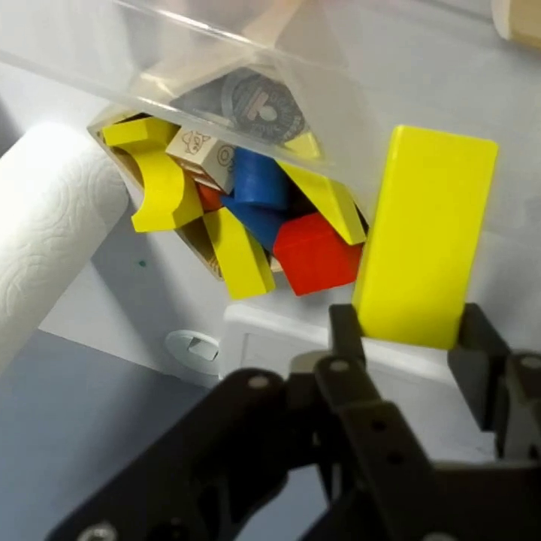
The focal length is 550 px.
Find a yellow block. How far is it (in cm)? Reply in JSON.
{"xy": [430, 233], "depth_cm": 15.9}
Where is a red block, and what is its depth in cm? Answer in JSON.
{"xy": [318, 254], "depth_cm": 30.4}
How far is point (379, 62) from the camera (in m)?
0.30
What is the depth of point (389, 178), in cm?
15.8
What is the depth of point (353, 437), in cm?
9.4
